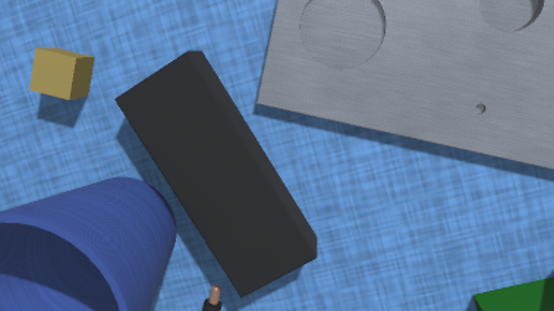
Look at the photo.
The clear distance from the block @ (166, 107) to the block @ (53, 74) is 2.7 cm.
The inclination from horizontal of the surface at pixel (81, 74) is 89 deg.
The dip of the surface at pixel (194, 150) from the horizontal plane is 0 deg.
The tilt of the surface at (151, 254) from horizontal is 83 deg.
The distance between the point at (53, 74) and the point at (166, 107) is 6.7 cm.
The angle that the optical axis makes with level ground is 77 deg.
